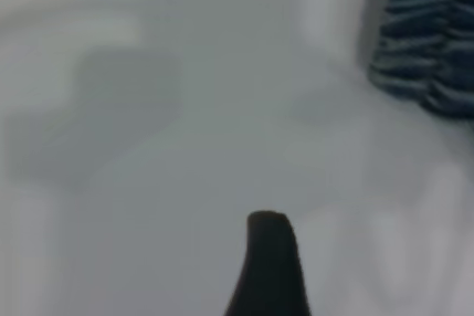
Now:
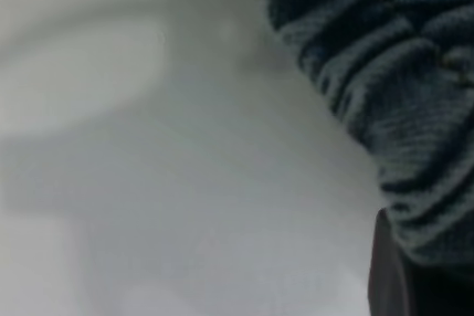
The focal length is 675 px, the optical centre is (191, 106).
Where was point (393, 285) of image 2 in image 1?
on the gripper
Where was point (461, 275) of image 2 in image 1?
on the gripper
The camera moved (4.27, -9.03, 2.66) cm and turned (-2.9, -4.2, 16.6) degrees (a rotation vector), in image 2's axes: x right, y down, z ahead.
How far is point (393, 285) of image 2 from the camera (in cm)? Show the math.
Same point in image 1: it moves with the camera, so can't triangulate
Depth by eye ≈ 11.3 cm
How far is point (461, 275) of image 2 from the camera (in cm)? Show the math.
Same point in image 1: it moves with the camera, so can't triangulate
Depth by eye ≈ 10.3 cm
